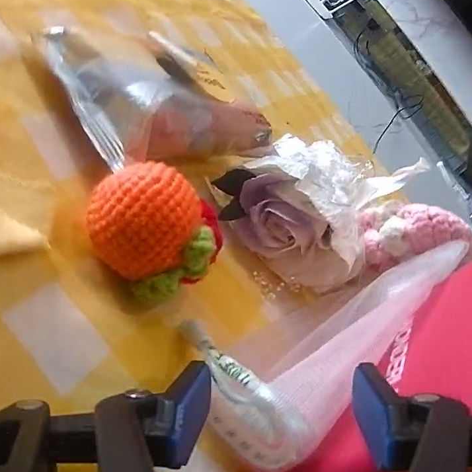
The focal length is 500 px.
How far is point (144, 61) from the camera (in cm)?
19.8
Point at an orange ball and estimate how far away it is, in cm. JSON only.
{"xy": [143, 215], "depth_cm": 15.1}
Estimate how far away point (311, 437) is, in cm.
15.0
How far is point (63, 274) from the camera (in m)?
0.152
